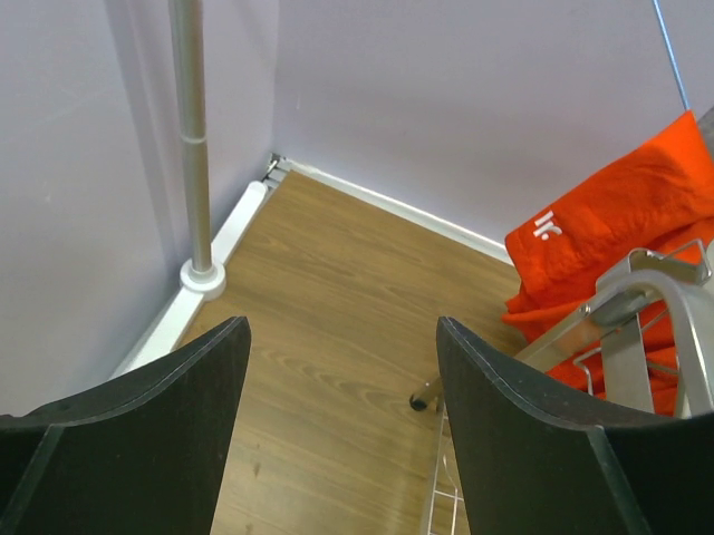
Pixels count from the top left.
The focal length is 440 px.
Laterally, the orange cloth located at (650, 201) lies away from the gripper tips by 27.3 centimetres right.
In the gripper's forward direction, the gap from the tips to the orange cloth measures 22.3 centimetres.
